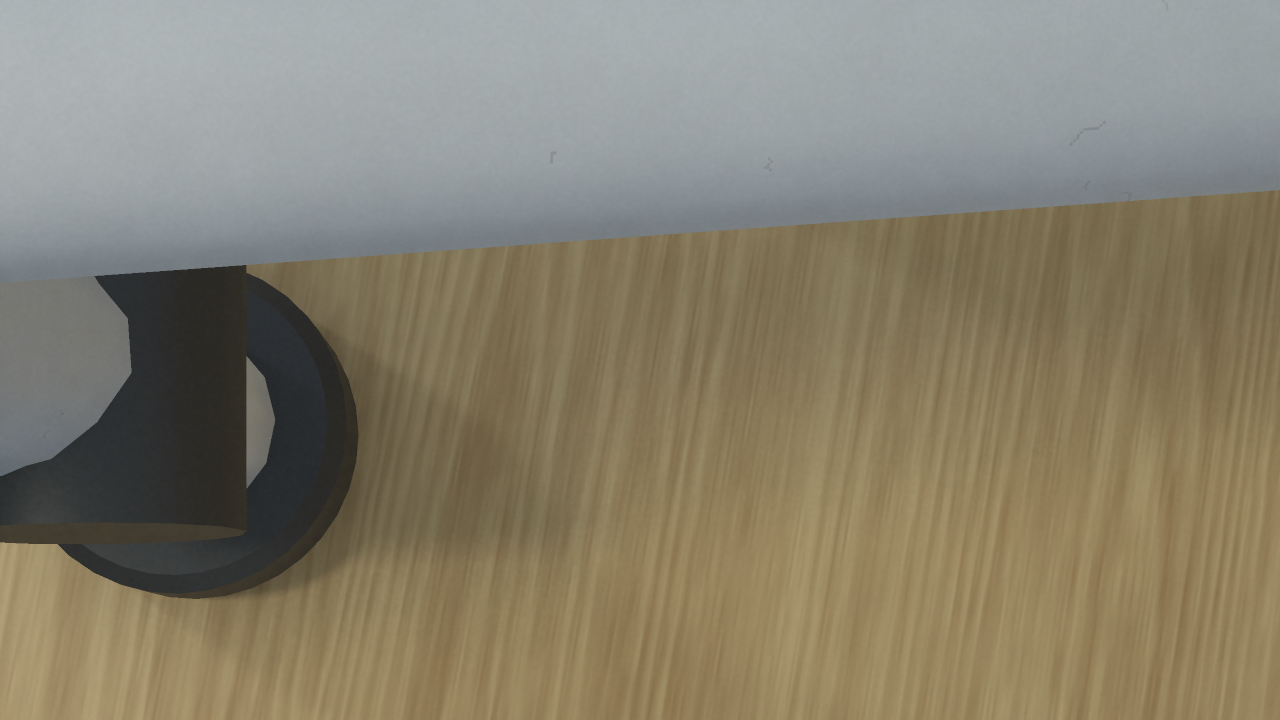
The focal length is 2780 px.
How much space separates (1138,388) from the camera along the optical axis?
2.196ft

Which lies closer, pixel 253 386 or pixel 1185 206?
pixel 253 386

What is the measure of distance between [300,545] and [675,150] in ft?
0.983

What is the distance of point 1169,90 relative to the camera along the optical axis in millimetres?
375

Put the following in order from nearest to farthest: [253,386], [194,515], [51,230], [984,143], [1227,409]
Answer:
[51,230] < [984,143] < [194,515] < [253,386] < [1227,409]

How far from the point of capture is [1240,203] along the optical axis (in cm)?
67.5

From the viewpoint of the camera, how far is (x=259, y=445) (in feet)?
2.025

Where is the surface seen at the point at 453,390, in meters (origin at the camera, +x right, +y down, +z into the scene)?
(-0.045, 0.007, 0.669)

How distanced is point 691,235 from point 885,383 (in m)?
0.059

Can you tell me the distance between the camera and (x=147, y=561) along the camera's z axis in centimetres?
62.9

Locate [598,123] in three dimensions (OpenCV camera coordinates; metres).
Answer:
(-0.005, -0.031, 0.359)

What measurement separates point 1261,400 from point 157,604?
0.269 m

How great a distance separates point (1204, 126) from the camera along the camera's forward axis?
379 mm

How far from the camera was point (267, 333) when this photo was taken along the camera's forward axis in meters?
0.636

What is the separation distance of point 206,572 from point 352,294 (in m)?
0.082

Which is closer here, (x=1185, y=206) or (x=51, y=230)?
(x=51, y=230)

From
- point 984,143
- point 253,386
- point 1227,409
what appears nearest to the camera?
point 984,143

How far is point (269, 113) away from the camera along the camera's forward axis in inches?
13.75

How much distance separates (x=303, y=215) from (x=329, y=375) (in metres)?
0.281

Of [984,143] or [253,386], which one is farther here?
[253,386]

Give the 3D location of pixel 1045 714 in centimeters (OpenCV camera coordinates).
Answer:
(9.6, 8.4, 65.9)

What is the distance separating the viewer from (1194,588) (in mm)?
663

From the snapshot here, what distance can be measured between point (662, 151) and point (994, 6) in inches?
1.92
